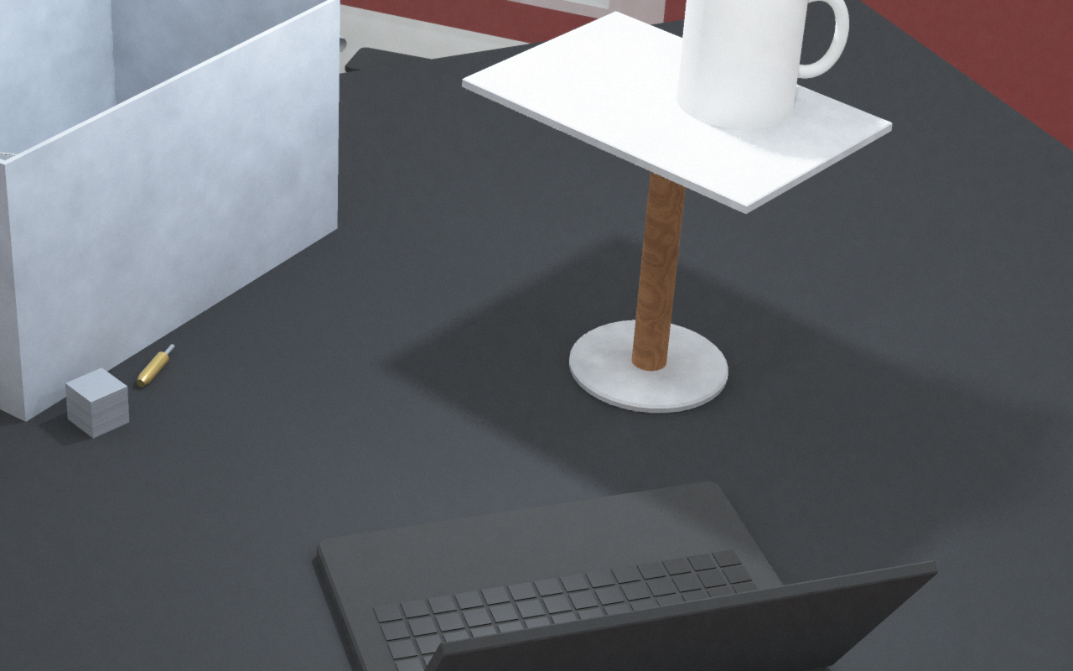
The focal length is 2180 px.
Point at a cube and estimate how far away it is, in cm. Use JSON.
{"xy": [97, 403], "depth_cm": 162.4}
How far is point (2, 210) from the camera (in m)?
1.555
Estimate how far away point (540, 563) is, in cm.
152.3
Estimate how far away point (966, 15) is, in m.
4.485
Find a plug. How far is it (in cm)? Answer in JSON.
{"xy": [154, 366], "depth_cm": 170.5}
